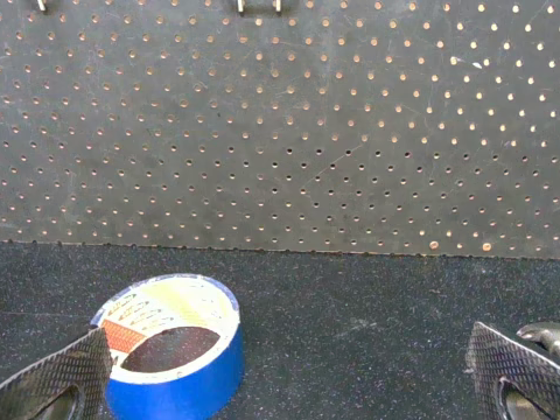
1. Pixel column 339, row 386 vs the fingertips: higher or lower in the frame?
lower
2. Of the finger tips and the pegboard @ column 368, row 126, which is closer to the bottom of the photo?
the finger tips
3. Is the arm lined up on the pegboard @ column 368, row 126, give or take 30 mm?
nope
